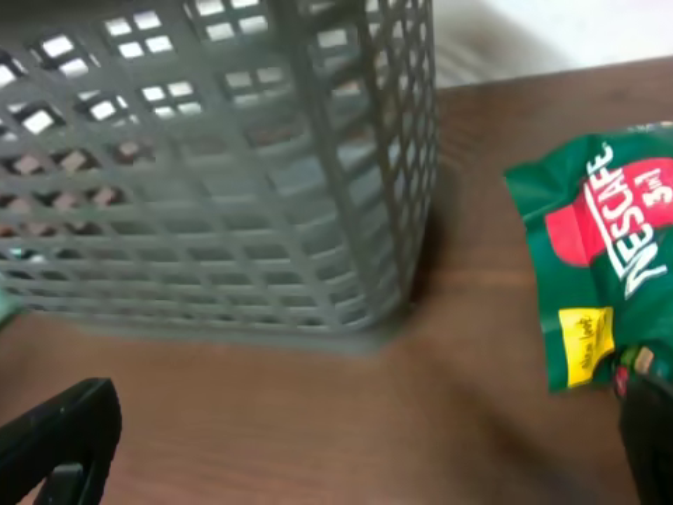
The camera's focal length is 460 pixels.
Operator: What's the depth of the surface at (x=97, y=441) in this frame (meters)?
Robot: 0.089 m.
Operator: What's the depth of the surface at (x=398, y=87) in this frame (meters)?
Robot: 0.228 m.
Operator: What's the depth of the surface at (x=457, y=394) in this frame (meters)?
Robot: 0.283 m.
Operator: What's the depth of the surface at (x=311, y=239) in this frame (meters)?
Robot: 0.232 m.
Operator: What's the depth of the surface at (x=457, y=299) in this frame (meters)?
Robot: 0.336 m.
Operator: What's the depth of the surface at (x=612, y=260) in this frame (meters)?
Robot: 0.250 m.
